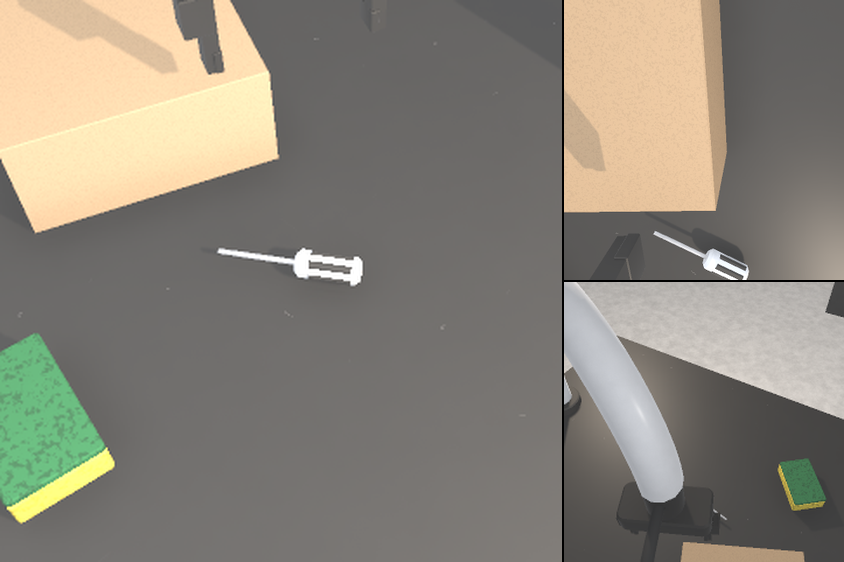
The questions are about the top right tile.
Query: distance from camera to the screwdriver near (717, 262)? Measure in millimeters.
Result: 252 millimeters
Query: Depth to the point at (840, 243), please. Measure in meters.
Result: 0.245 meters
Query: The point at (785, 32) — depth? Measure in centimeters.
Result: 18.8 centimeters
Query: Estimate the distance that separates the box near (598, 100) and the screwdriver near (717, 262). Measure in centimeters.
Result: 18.4 centimeters
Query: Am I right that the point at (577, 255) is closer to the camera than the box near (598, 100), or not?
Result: nope
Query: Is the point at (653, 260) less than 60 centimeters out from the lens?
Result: yep
